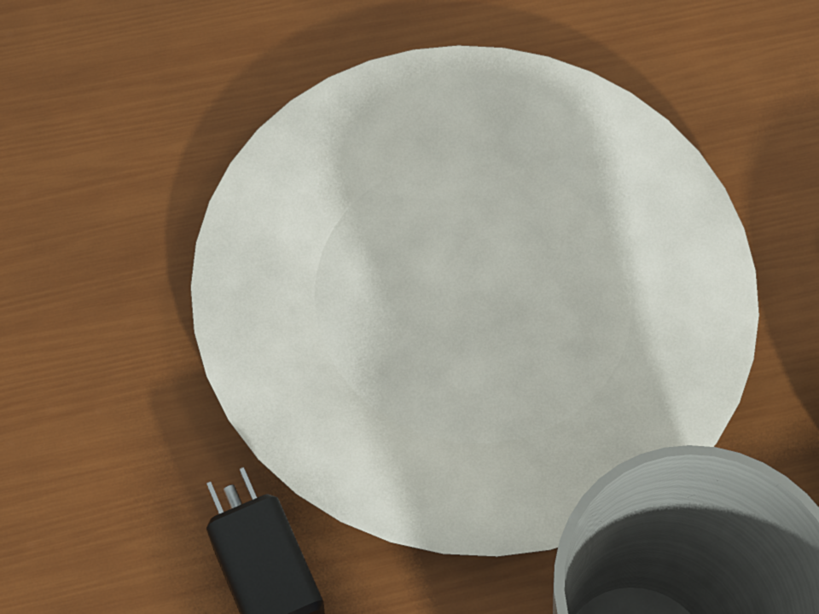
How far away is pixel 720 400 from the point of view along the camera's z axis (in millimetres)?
530

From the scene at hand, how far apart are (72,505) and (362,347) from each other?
12.5 centimetres

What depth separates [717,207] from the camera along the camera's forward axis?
0.566m

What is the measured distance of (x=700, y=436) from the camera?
52.4 centimetres

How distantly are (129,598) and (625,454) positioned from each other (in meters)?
0.191

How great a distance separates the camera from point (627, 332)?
55.5cm

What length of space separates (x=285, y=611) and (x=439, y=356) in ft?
0.415

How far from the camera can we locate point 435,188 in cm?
58.0

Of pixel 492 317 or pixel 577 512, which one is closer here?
pixel 577 512

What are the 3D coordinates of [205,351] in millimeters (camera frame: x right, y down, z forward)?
(-78, 17, 531)

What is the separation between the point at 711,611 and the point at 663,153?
192mm

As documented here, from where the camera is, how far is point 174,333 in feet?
1.812

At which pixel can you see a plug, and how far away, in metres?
[261,555], 0.477 metres

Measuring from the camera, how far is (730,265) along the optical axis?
556 millimetres

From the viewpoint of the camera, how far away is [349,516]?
50.5cm

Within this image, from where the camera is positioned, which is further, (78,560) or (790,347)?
(790,347)

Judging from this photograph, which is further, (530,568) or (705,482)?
(530,568)

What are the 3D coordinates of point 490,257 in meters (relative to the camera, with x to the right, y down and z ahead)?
(0.033, -0.020, 0.567)
